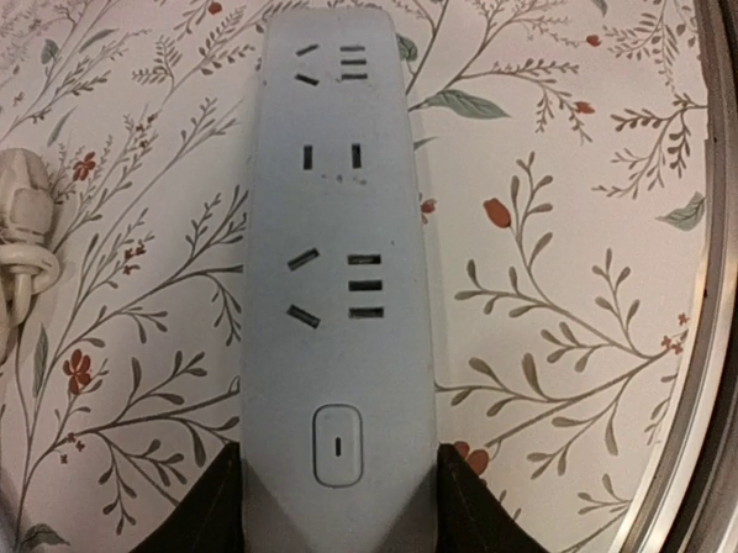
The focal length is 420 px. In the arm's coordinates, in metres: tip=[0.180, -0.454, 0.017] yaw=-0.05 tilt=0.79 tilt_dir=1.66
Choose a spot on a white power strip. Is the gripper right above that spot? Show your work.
White power strip: at (338, 426)
Where the gripper would land: (341, 468)
Offset right in the picture ≈ 0.001 m
Offset up in the picture ≈ 0.011 m
Picture right, in the arm's axes = (cos(yaw), sin(yaw)) = (cos(-0.05), sin(-0.05)) = (0.999, -0.050)
Picture up, in the arm's axes = (-sin(yaw), cos(yaw)) = (0.050, 0.999)
Move = offset right · picture right + offset up · picture up = 0.001 · (0.999, -0.050) + 0.011 · (0.050, 0.999) = (0.002, 0.011) m
New position = tip + move = (0.180, -0.454) + (0.002, 0.011) = (0.182, -0.443) m
Distance to move = √(0.002² + 0.011²) = 0.011 m
Lined up (within 0.02 m)? 0.011 < 0.02, so yes
